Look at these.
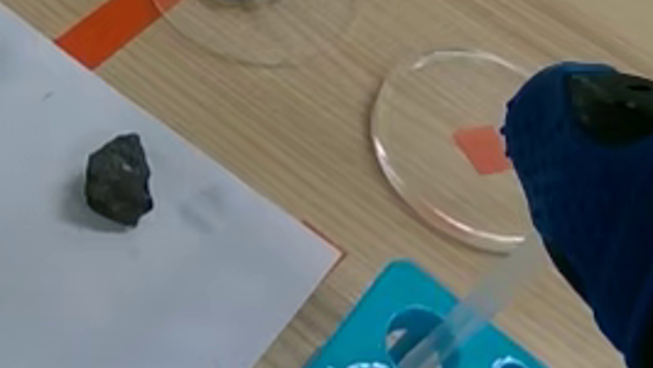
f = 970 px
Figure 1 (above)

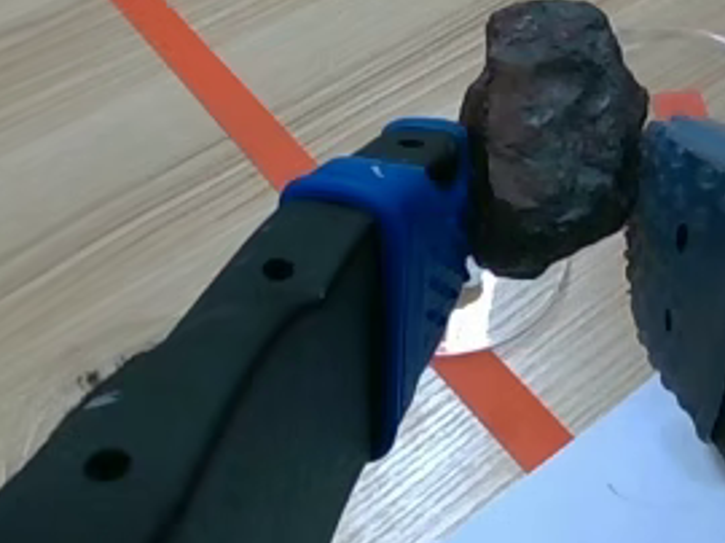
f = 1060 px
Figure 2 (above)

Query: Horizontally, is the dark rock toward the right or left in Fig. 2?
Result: right
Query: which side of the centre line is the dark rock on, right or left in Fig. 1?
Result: left
